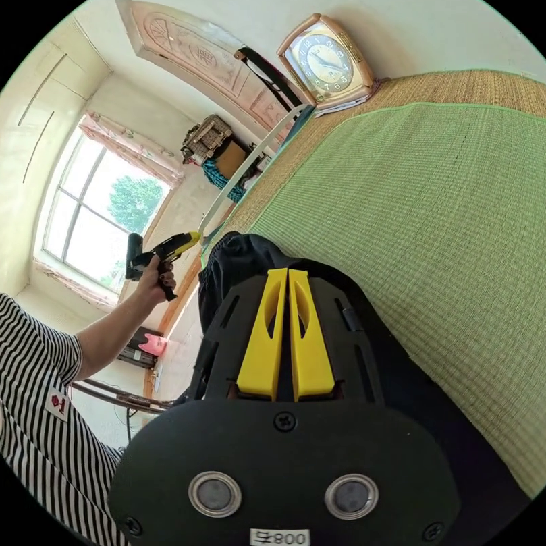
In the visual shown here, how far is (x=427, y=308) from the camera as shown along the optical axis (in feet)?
0.467

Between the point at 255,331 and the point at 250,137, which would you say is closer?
the point at 255,331

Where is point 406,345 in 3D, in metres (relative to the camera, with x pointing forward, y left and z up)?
(0.144, -0.125, -0.068)

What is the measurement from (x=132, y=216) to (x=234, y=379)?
10.680 ft

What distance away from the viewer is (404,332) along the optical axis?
0.495 ft

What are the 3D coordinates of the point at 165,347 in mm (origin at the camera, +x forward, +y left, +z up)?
(2691, 1769, -1189)

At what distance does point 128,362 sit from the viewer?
8.376ft

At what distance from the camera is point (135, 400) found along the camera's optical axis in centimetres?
69.6

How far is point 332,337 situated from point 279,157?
0.800 m

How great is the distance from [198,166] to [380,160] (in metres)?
2.672

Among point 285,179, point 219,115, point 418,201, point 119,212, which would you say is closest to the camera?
point 418,201

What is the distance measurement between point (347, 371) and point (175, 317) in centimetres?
332.8

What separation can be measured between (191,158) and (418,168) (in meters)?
2.243

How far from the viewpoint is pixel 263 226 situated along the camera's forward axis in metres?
0.484

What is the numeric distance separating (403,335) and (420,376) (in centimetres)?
4.3

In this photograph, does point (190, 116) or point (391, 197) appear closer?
point (391, 197)

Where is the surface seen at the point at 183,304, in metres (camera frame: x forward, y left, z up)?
(2.823, 1.418, -0.496)

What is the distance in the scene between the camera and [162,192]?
92.49 inches

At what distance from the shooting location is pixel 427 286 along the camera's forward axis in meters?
0.149

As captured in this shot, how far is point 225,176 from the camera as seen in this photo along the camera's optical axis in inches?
76.65

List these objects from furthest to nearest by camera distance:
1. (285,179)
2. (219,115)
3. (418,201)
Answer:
(219,115) → (285,179) → (418,201)

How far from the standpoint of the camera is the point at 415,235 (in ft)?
0.583

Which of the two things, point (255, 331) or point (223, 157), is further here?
point (223, 157)
